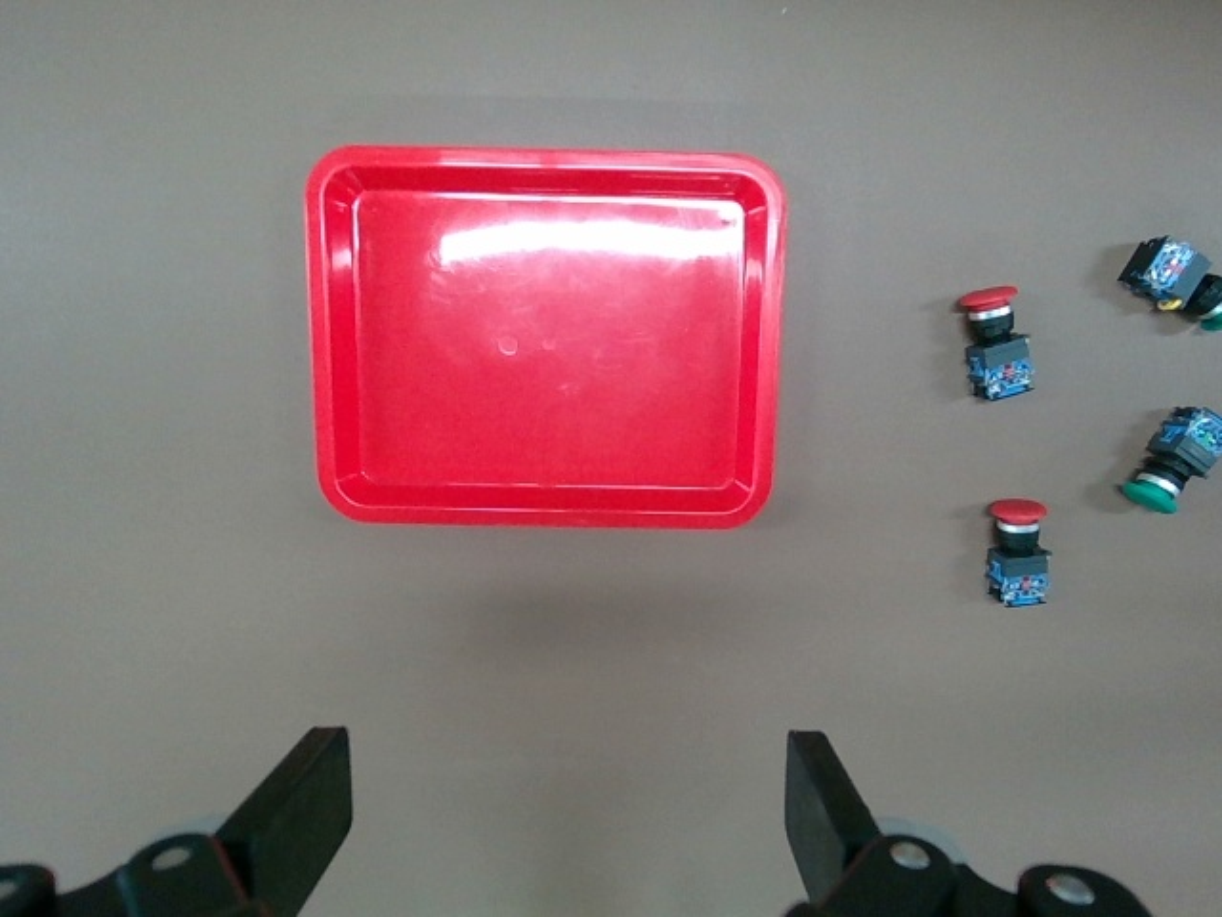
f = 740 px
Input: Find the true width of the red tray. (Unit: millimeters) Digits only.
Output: 327
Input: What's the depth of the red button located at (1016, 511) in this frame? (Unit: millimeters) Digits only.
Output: 551
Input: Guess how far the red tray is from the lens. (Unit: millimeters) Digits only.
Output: 545
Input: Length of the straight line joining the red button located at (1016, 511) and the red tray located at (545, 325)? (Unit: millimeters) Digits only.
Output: 378
